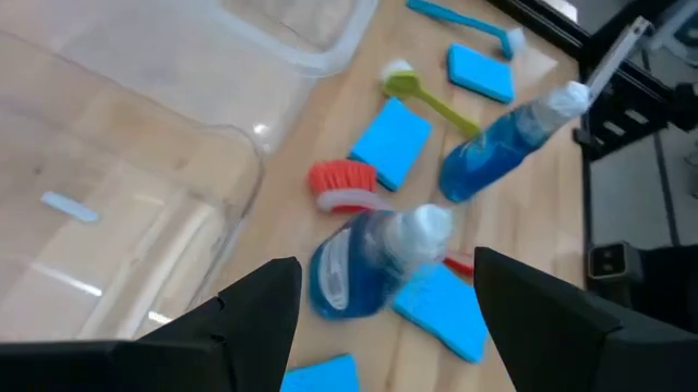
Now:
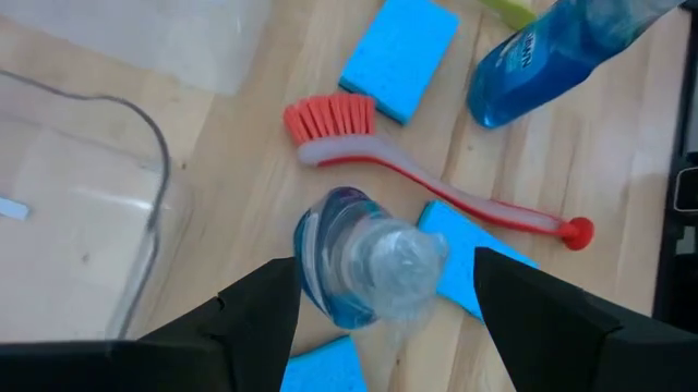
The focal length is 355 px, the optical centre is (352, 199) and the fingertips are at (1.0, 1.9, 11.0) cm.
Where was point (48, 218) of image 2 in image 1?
[111, 225]
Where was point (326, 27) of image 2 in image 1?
[340, 119]
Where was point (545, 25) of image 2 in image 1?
[490, 131]
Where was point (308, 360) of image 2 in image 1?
[313, 371]
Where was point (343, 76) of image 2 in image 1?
[352, 152]
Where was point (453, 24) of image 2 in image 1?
[428, 130]
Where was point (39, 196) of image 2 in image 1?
[108, 208]
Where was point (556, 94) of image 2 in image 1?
[502, 173]
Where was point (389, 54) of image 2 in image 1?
[386, 142]
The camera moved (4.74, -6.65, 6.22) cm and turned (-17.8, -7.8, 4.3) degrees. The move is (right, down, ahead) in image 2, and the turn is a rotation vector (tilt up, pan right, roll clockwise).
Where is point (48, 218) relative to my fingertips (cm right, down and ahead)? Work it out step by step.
Match in image 1: (111, 225)
Lens distortion: small
Without the rotation = (111, 225) rotated by (17.8, 7.8, -4.3) degrees = (171, 131)
Disparity in x = 171 - 48 = 123 px
Pixels from centre = 171 - 352 = -181 px
Depth = (focal length × move right - pixels from centre × move ahead) / disparity = (355 × 4.74 - (-181) × 6.22) / 123 = (1682.7 - (-1125.82)) / 123 = 2808.52 / 123 = 22.8 cm
Right of the camera ≈ -19.8 cm
Down from the camera ≈ 1.2 cm
From the fingertips = (right, down, depth) - fingertips = (-19.8, 1.2, 22.8) - (1.0, 1.9, 11.0) = (-20.8, -0.7, 11.8) cm
Between the fingers? no
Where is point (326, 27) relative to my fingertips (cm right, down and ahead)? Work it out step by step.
Match in image 1: (340, 119)
Lens distortion: small
Without the rotation = (340, 119) rotated by (17.8, 7.8, -4.3) degrees = (379, -11)
Disparity in x = 379 - 326 = 53 px
Pixels from centre = 379 - 352 = 27 px
Depth = (focal length × move right - pixels from centre × move ahead) / disparity = (355 × 4.74 - 27 × 6.22) / 53 = (1682.7 - 167.94) / 53 = 1514.76 / 53 = 28.6 cm
Right of the camera ≈ -2.1 cm
Down from the camera ≈ -14.0 cm
From the fingertips = (right, down, depth) - fingertips = (-2.1, -14.0, 28.6) - (1.0, 1.9, 11.0) = (-3.1, -15.9, 17.6) cm
Between the fingers? no
